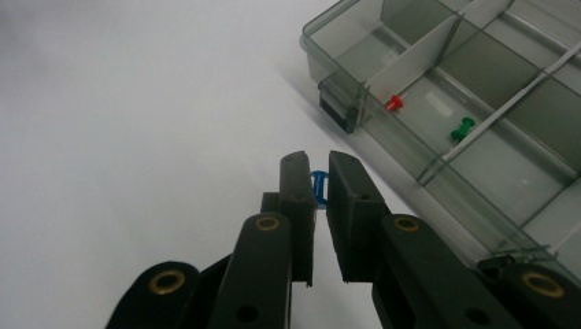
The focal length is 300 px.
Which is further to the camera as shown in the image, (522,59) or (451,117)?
(451,117)

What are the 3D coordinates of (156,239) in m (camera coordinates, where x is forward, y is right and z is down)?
(0.172, -0.077, 0.044)

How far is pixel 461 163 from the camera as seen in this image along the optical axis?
16.2 centimetres

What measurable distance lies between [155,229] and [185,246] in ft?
0.072

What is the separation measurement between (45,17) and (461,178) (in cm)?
33.1

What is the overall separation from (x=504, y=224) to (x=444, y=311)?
0.089 m

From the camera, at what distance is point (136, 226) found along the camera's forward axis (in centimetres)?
17.6

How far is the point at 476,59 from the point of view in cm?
15.7

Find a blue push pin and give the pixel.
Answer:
(319, 187)

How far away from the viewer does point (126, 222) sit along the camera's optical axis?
178mm

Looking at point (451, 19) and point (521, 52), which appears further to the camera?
point (521, 52)

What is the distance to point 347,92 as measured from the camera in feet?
0.488

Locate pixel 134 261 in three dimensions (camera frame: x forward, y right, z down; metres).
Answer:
(0.170, -0.089, 0.056)

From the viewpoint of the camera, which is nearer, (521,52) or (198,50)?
(521,52)

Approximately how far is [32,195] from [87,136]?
5.0 centimetres

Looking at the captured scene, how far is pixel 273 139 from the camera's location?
0.602 ft

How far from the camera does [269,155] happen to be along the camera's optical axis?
180 mm

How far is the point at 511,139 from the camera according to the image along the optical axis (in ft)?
0.533
